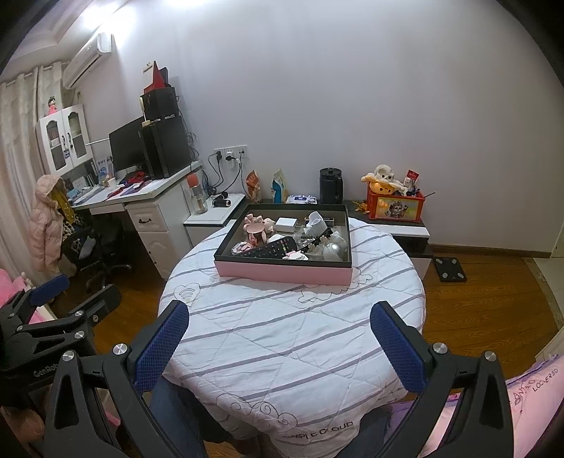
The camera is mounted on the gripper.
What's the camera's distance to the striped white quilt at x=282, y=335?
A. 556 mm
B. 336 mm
B.

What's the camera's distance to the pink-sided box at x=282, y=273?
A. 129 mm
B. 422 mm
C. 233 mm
B.

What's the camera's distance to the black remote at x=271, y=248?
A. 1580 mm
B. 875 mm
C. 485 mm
C.

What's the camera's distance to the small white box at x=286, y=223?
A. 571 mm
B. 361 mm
A.

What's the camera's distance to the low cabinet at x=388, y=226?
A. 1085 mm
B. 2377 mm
A.

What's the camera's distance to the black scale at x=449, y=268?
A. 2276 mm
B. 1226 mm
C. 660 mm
B.

